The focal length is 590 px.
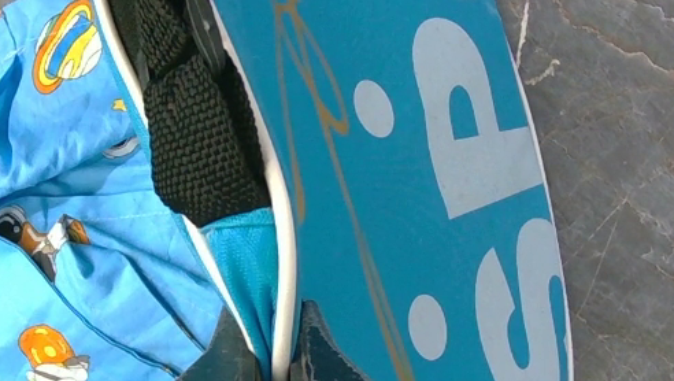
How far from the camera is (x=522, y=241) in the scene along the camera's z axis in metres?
0.253

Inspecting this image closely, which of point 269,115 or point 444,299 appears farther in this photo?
point 444,299

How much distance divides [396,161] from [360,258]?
0.042 metres

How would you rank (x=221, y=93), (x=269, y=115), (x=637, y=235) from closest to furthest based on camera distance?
1. (x=221, y=93)
2. (x=269, y=115)
3. (x=637, y=235)

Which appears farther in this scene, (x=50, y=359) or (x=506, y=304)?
(x=50, y=359)

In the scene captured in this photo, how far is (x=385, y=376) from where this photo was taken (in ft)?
0.521

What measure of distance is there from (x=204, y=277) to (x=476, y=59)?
169 mm

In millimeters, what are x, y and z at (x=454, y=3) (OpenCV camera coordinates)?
(46, -74, 248)

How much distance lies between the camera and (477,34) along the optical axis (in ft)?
0.852

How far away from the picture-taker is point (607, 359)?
11.71 inches

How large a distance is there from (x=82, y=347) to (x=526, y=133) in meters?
0.250

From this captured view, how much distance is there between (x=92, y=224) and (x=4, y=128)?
76mm

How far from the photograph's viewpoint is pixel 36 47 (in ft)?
1.093

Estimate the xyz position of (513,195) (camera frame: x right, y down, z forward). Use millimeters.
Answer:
(73, 3, 255)

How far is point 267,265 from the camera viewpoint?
0.112 m

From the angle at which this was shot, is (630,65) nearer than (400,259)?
No

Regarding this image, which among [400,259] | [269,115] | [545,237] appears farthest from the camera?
[545,237]

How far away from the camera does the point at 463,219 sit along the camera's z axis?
218 mm

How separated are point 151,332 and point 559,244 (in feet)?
0.700

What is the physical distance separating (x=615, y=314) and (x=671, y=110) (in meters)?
0.101

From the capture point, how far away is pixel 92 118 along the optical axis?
0.312 m

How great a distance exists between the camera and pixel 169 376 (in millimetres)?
310

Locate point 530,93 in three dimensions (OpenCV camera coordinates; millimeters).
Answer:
(95, -47, 309)
